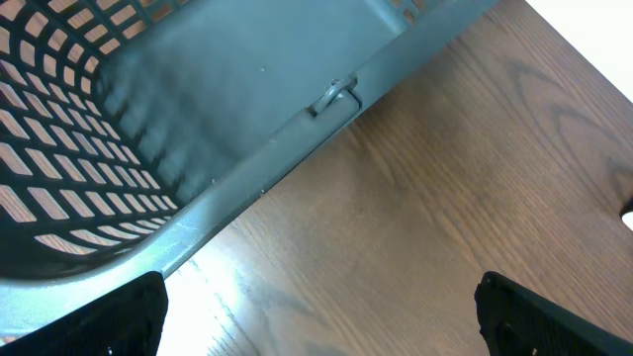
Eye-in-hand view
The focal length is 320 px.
Prompt: How far in front of the tool tip does the grey plastic basket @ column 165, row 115 sit along the gripper's pointing direction, ignoring sideways offset?
Response: 308 millimeters

Prompt: Do I correct left or right to get aligned with the grey plastic basket?
Response: left

